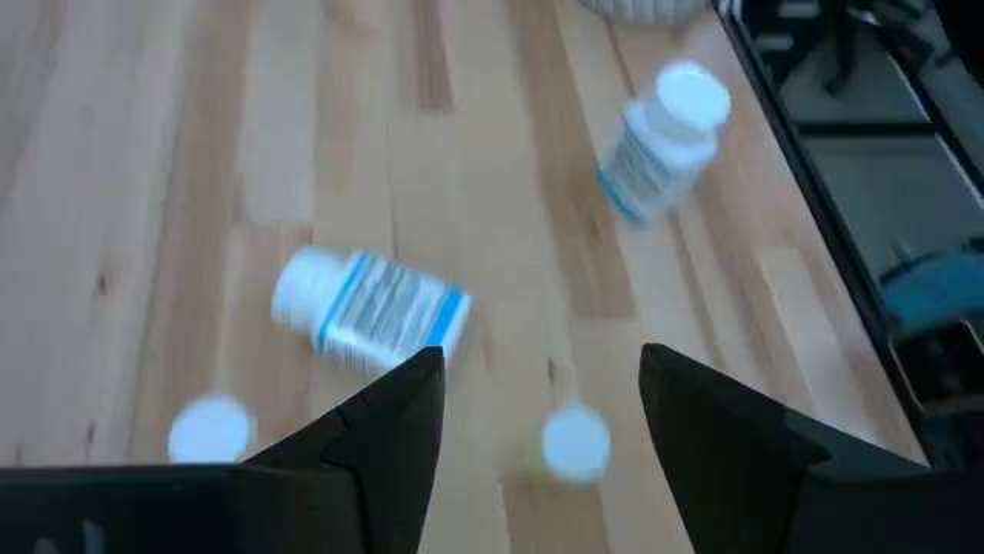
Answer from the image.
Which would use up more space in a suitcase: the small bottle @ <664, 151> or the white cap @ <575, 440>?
the small bottle
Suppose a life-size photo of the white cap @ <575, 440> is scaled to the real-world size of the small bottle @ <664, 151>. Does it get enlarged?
yes
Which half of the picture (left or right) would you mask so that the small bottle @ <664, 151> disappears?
right
